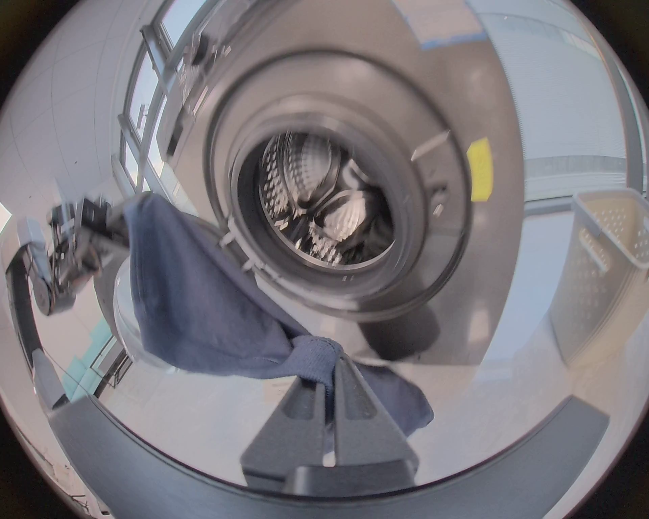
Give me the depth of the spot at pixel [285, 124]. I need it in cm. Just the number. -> 17.7
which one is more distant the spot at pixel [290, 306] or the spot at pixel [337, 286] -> spot at pixel [290, 306]
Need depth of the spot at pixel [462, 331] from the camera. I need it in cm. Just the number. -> 26.4
